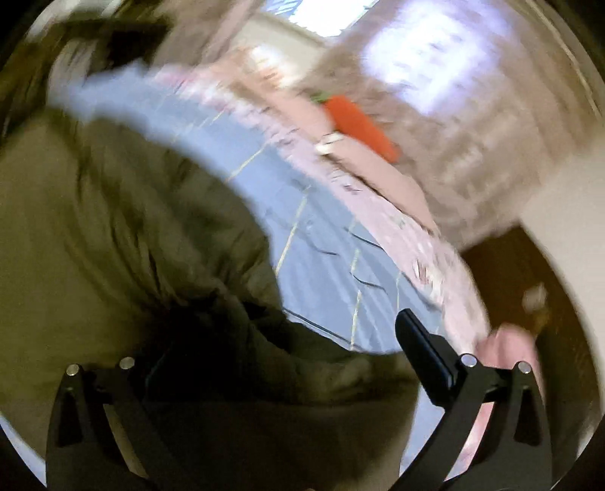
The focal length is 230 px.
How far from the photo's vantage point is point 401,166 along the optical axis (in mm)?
1236

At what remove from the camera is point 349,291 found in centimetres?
40.6

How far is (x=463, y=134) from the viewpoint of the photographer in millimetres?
1003

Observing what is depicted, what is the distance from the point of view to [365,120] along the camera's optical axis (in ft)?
3.530

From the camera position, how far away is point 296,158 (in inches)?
26.36

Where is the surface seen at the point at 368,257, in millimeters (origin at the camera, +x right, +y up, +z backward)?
(157, -24, -518)

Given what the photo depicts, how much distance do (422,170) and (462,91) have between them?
0.582m

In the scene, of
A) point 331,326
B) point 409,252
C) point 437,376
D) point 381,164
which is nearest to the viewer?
point 437,376

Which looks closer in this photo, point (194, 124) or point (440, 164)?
point (194, 124)

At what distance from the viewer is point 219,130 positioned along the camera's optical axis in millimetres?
495

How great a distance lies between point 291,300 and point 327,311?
6.4 cm

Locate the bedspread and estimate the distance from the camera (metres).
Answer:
(321, 246), 0.445 metres

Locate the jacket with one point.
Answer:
(114, 227)

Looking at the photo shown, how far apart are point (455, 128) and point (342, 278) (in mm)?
1257

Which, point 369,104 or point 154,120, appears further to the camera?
point 369,104

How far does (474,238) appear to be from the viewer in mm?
1328

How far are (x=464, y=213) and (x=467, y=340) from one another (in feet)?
3.236

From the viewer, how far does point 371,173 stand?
92.9cm

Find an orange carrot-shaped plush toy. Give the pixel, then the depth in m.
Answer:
(359,121), 1.060 m

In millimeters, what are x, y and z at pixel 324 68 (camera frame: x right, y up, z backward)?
(133, 972, -994)
